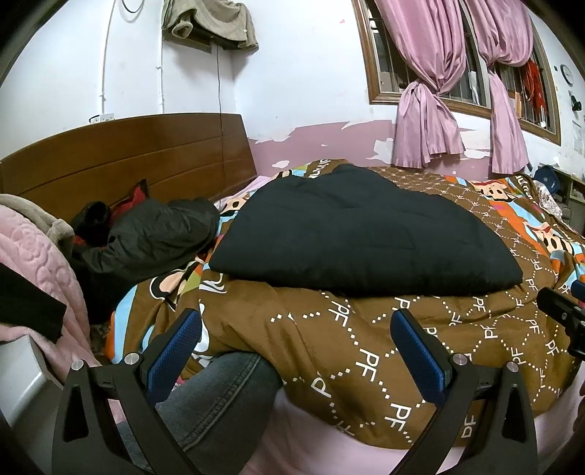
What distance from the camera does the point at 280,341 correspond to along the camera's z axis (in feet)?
0.745

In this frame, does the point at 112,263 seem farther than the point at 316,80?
No

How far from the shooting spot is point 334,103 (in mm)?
1210

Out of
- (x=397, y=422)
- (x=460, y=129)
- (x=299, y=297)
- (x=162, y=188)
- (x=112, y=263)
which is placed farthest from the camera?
(x=460, y=129)

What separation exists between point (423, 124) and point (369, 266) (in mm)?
1259

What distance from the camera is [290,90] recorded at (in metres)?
1.229

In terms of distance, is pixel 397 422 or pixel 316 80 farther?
pixel 316 80

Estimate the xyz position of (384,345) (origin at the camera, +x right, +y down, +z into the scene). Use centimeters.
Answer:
(11.3, 12.1, 24.2)

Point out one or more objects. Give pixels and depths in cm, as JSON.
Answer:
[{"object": "brown quilt", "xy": [329, 347], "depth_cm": 23.3}, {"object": "black garment", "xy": [362, 234], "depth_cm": 28.4}]

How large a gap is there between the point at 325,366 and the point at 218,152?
119.6 centimetres

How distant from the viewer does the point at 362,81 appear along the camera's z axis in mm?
1084

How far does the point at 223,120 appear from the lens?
1.146 metres

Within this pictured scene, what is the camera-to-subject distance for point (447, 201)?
17.25 inches

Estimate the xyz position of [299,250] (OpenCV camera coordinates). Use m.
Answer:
(0.008, 0.004, 0.283)

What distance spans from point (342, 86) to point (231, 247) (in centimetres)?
138.5

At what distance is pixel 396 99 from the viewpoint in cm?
107.5

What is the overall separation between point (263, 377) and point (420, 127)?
1.431 m

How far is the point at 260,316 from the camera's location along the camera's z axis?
0.240m
